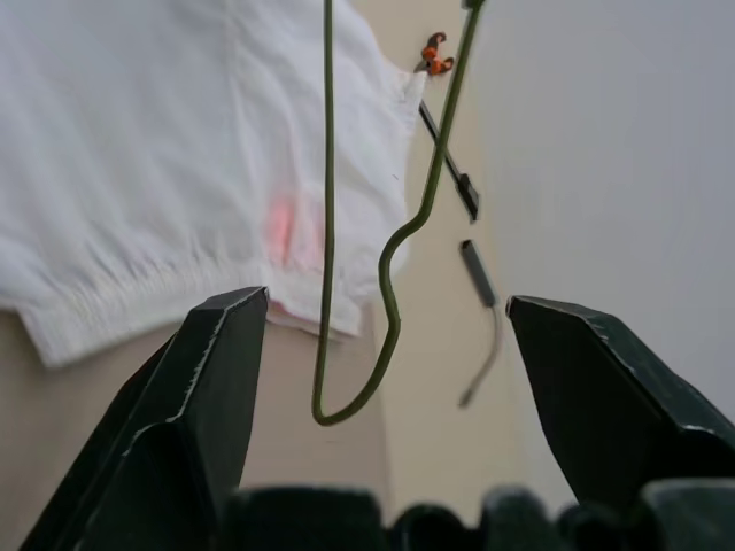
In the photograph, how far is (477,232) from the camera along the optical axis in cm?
59.1

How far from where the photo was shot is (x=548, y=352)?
0.281 ft

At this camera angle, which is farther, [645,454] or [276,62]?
[276,62]

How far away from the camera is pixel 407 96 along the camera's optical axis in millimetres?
455

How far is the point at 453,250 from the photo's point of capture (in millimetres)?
523

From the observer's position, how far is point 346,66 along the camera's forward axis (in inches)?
14.74

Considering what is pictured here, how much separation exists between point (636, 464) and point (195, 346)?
6.5cm

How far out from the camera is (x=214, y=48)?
25.2 centimetres

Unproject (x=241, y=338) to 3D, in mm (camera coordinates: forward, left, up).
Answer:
(81, 21, -12)

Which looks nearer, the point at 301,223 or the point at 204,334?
the point at 204,334

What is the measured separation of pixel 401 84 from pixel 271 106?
214mm

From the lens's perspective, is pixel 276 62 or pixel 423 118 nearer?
pixel 276 62

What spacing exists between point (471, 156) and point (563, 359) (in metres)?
0.568

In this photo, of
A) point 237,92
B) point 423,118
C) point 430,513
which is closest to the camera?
point 430,513

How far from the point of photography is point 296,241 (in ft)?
0.906

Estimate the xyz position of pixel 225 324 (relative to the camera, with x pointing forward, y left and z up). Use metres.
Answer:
(0.073, 0.022, -0.008)

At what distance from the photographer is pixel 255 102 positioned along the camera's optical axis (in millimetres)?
271

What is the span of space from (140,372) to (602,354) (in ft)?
0.224

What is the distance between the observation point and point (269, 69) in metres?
0.285

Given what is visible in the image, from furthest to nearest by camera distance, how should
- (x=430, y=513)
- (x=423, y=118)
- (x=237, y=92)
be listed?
(x=423, y=118)
(x=237, y=92)
(x=430, y=513)

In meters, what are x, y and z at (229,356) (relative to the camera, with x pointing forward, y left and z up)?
(0.073, 0.022, -0.014)

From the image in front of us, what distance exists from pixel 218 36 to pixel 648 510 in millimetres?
282
